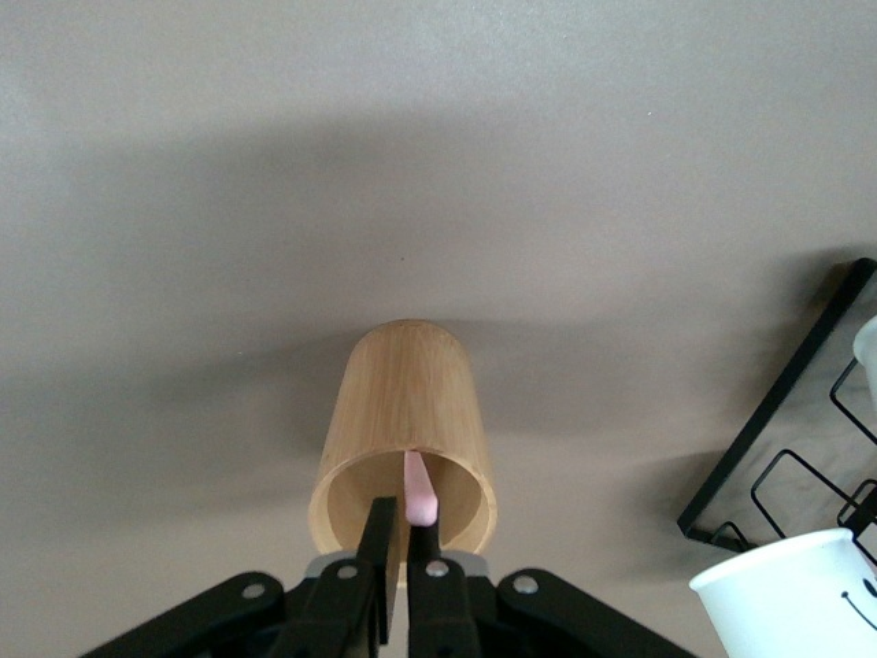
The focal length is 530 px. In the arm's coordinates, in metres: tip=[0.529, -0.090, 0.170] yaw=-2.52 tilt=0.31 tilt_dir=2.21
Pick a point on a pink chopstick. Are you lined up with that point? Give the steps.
Pink chopstick: pixel (420, 492)
Going straight down, the gripper lands at: (409, 471)
Gap right in the picture ~ 0.005 m
Gap up in the picture ~ 0.012 m (measured in the arm's xy plane; from this camera angle, the point appears below the landing spot)
Picture right, in the arm's axes = (cos(yaw), sin(yaw)) = (cos(-2.52), sin(-2.52)) = (-0.813, -0.582)
Picture up, in the arm's axes = (-sin(yaw), cos(yaw)) = (0.582, -0.813)
Move = gap right * picture right + gap up * picture up = 0.005 * (-0.813, -0.582) + 0.012 * (0.582, -0.813) = (0.003, -0.013) m
New position = tip + move = (0.529, -0.090) + (0.003, -0.013) = (0.532, -0.103) m
Length of the move = sqrt(0.003**2 + (-0.013)**2) = 0.013 m
Lined up (within 0.02 m)? 0.013 < 0.02, so yes
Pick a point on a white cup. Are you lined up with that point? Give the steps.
White cup: pixel (803, 598)
Going straight down, the gripper lands at: (409, 471)
Gap right in the picture ~ 0.197 m
Gap up in the picture ~ -0.118 m
Picture right, in the arm's axes = (cos(yaw), sin(yaw)) = (cos(-2.52), sin(-2.52)) = (-0.813, -0.582)
Picture up, in the arm's axes = (-sin(yaw), cos(yaw)) = (0.582, -0.813)
Move = gap right * picture right + gap up * picture up = 0.197 * (-0.813, -0.582) + (-0.118) * (0.582, -0.813) = (-0.229, -0.019) m
New position = tip + move = (0.529, -0.090) + (-0.229, -0.019) = (0.300, -0.109) m
Length of the move = sqrt((-0.229)**2 + (-0.019)**2) = 0.230 m
Lined up (within 0.02 m)? 0.230 >= 0.02, so no
